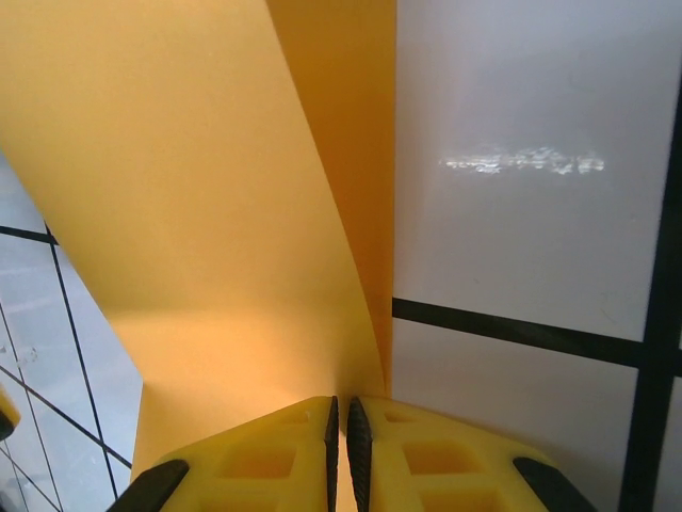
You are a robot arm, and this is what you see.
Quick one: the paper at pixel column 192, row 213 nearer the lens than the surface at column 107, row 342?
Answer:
Yep.
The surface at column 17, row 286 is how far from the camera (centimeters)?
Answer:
21.3 centimeters.
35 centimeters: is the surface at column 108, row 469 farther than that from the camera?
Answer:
Nope.
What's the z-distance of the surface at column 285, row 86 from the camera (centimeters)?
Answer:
6.7 centimeters.
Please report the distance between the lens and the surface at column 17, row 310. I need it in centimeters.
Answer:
22.4 centimeters.
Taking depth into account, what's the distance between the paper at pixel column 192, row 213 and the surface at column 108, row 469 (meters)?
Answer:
0.179 meters.
